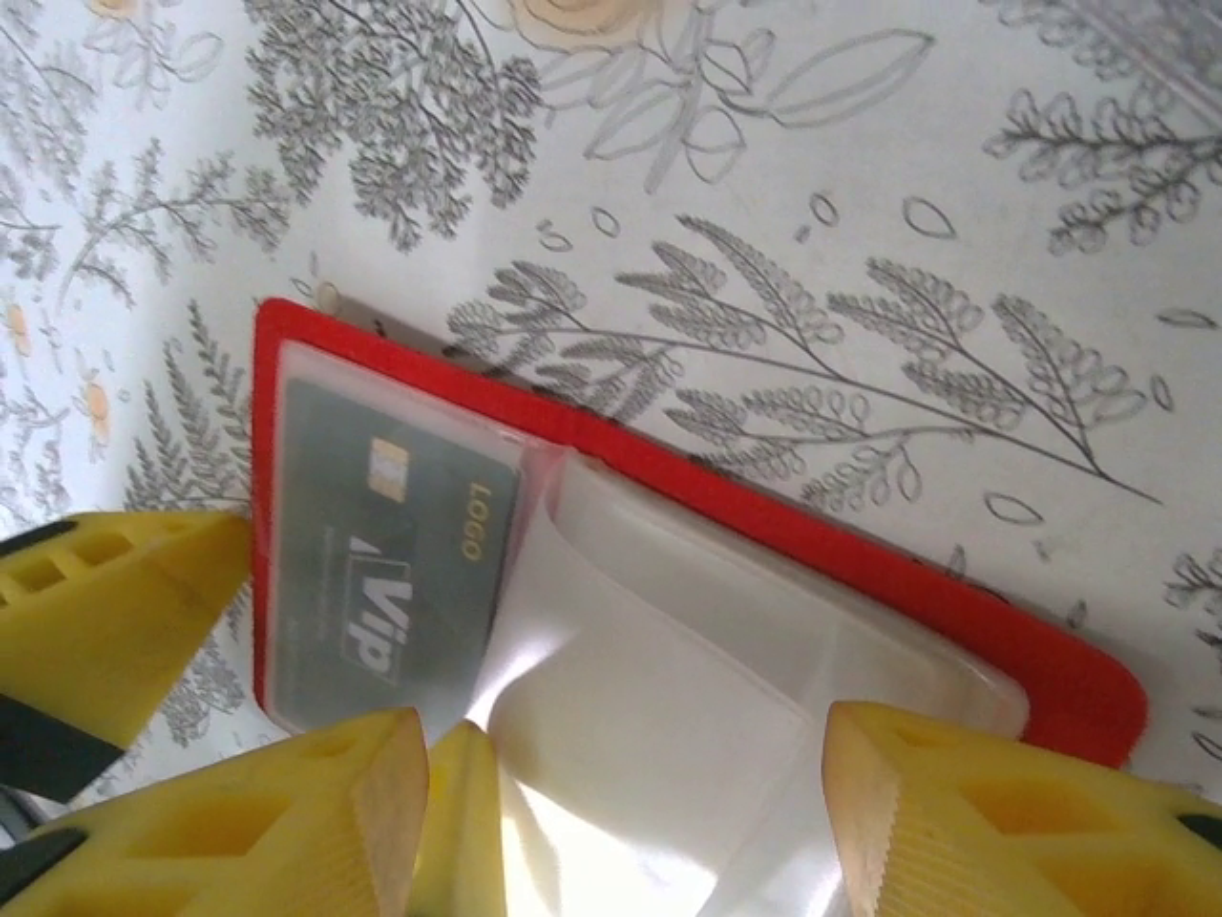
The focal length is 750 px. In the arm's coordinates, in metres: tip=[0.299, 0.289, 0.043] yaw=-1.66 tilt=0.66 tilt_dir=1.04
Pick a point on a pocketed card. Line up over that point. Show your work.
Pocketed card: at (373, 554)
Going straight down, the gripper lands at: (711, 673)
Offset right in the picture ≈ -0.072 m
Offset up in the picture ≈ 0.009 m
Picture right, in the arm's axes = (cos(yaw), sin(yaw)) = (cos(-1.66), sin(-1.66)) = (-0.089, -0.996)
Picture up, in the arm's axes = (-sin(yaw), cos(yaw)) = (0.996, -0.089)
Move = offset right × picture right + offset up × picture up = -0.072 × (-0.089, -0.996) + 0.009 × (0.996, -0.089) = (0.015, 0.071) m
Goal = tip + move = (0.299, 0.289) + (0.015, 0.071) = (0.314, 0.360) m
Length of the move = √(0.015² + 0.071²) = 0.073 m
Lined up before moving (within 0.02 m)? 0.073 ≥ 0.02, so no
